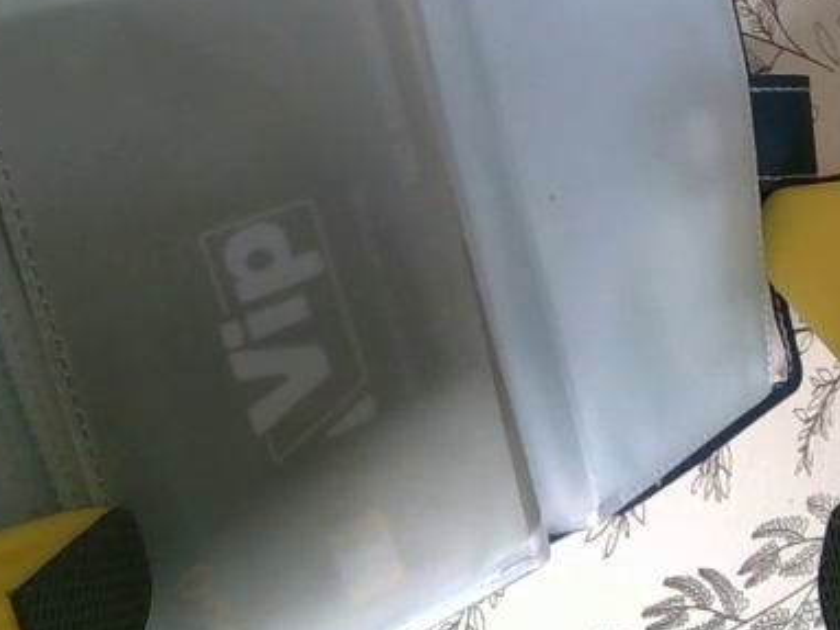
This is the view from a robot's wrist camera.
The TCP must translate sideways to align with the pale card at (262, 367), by 1 inch left.
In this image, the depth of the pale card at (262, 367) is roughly 4 inches.
